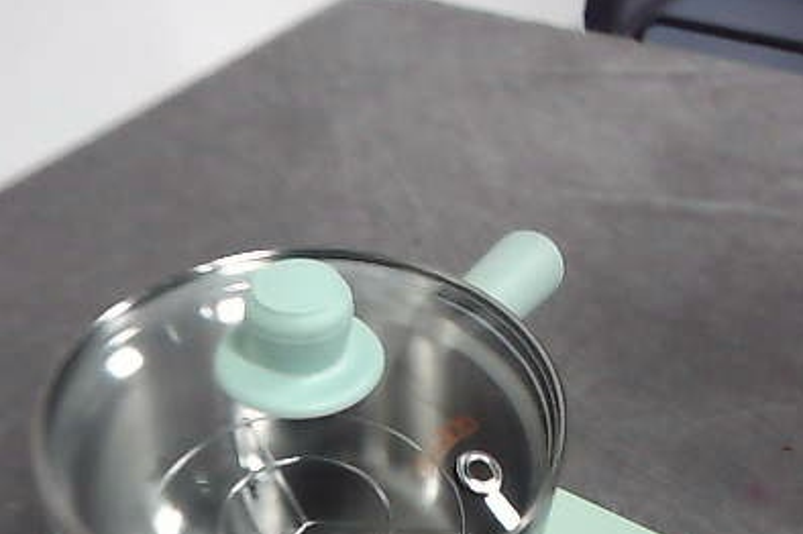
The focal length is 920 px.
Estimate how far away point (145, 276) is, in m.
0.58
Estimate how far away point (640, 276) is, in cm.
56.2
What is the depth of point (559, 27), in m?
0.84
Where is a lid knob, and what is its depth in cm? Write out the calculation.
Location: (302, 359)
Edge pixels: (274, 414), (341, 276)
Size in the image = sqrt((341 - 274)^2 + (414 - 276)^2) = 153 px
Physical size ≈ 4.3 cm
Depth = focal length * physical size / size in the image = 920 * 4.3 / 153 = 25.9 cm
